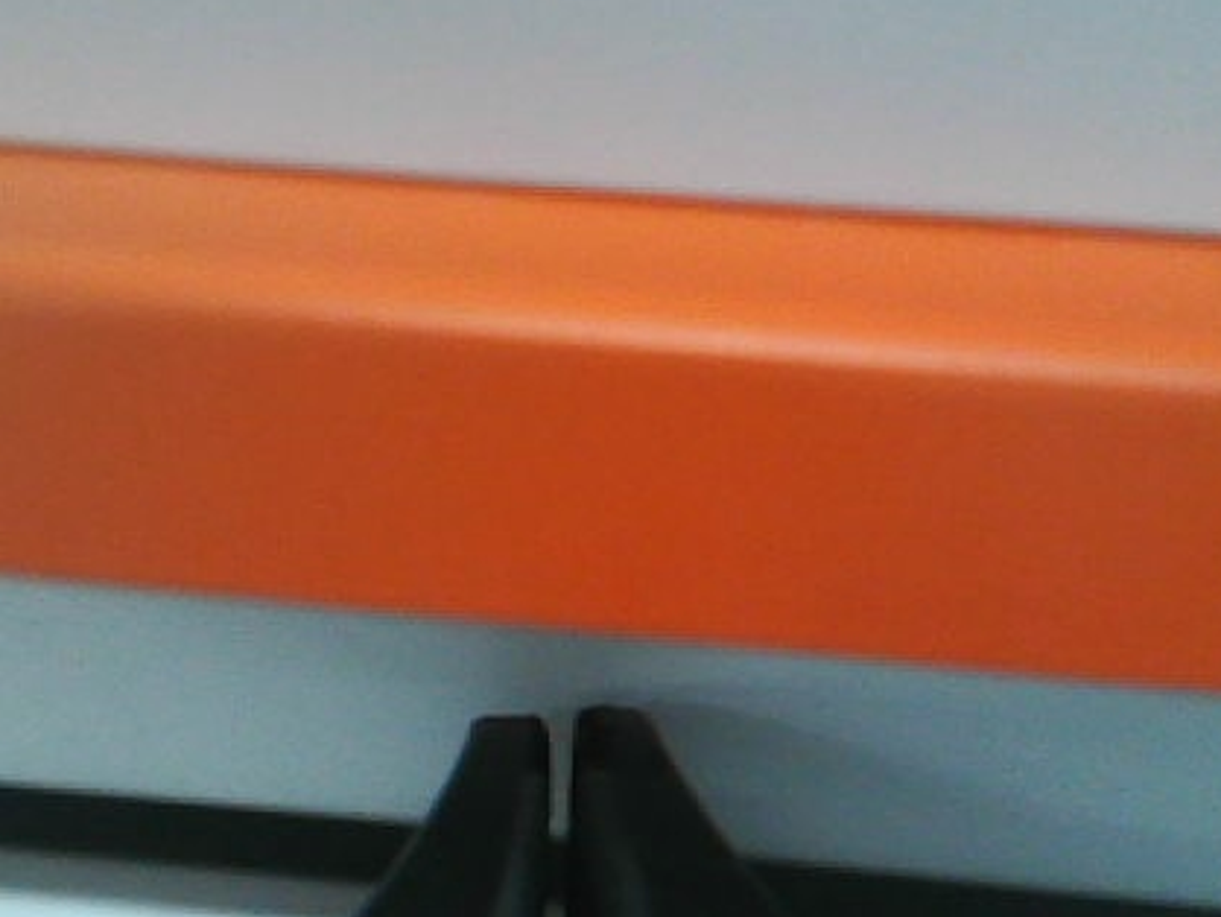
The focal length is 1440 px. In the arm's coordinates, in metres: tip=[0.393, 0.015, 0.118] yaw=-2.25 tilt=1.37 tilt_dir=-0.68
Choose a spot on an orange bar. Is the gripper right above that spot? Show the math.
Orange bar: at (892, 436)
Where the gripper would land: (559, 824)
Offset right in the picture ≈ 0.021 m
Offset up in the picture ≈ -0.004 m
Picture right, in the arm's axes = (cos(yaw), sin(yaw)) = (cos(-2.25), sin(-2.25)) = (-0.628, -0.778)
Picture up, in the arm's axes = (-sin(yaw), cos(yaw)) = (0.778, -0.628)
Move = offset right × picture right + offset up × picture up = 0.021 × (-0.628, -0.778) + (-0.004) × (0.778, -0.628) = (-0.016, -0.014) m
Target = tip + move = (0.393, 0.015) + (-0.016, -0.014) = (0.377, 0.001) m
Distance to move = √((-0.016)² + (-0.014)²) = 0.021 m
Lined up (within 0.02 m)? 0.021 ≥ 0.02, so no
